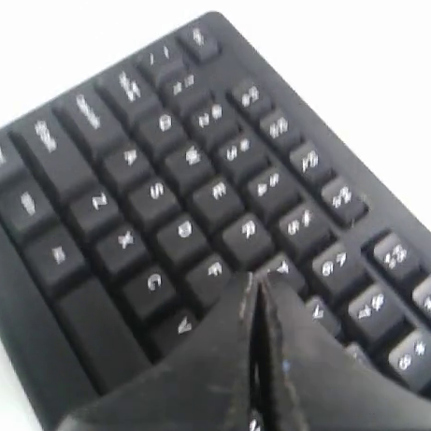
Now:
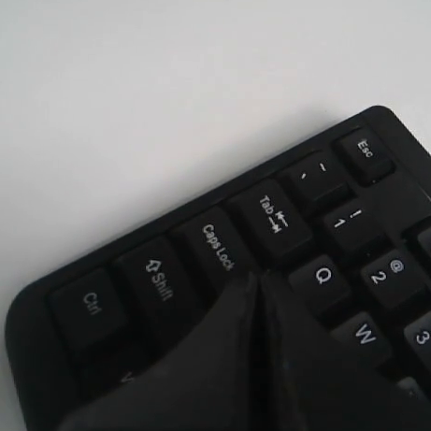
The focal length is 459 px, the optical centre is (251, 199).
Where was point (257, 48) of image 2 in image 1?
out of view
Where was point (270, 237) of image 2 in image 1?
[127, 102]
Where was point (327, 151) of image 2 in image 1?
[170, 39]
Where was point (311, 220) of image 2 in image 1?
[158, 88]
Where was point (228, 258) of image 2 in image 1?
[96, 117]
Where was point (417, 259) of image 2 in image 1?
[233, 106]
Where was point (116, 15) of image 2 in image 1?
out of view
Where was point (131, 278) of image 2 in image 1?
[25, 137]
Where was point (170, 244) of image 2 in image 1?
[54, 113]
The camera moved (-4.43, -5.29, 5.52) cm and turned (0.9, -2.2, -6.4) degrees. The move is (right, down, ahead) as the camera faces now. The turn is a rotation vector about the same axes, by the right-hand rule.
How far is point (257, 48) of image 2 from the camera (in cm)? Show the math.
Match in image 1: out of view, so can't triangulate
Estimated depth: about 19.1 cm
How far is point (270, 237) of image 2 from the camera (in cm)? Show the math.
Match in image 1: (127, 102)
Lens distortion: small
Corrected for the turn = (127, 102) rotated by (-0.9, 2.2, 6.4) degrees = (157, 98)
Shift in y = 98 - 237 = -139 px
Pixels from centre = 98 - 199 = -101 px
Depth = (focal length * move down - pixels from centre * move ahead) / shift = (459 * (-5.29) - (-101) * 5.52) / (-139) = (-2428.11 - (-557.52)) / (-139) = -1870.59 / (-139) = 13.5 cm
